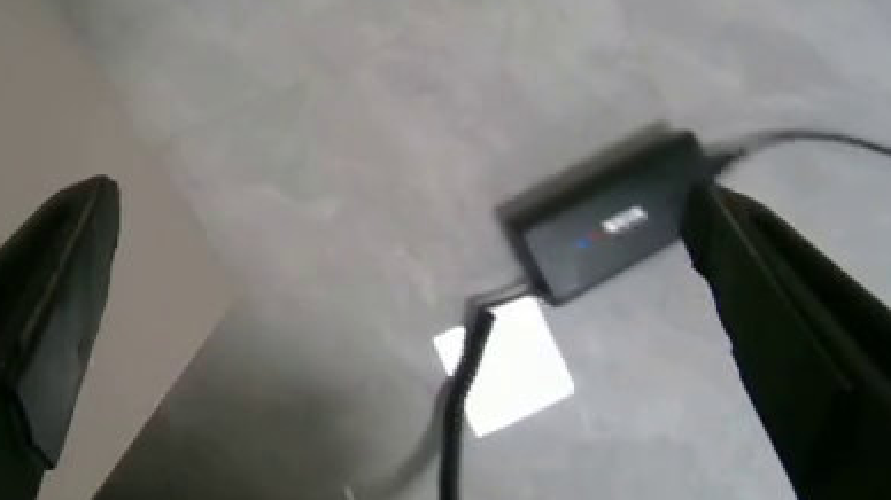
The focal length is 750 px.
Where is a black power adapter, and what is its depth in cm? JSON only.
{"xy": [595, 219], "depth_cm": 72.0}
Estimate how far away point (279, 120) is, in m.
0.744
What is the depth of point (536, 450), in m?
0.752
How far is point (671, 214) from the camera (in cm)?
73.1
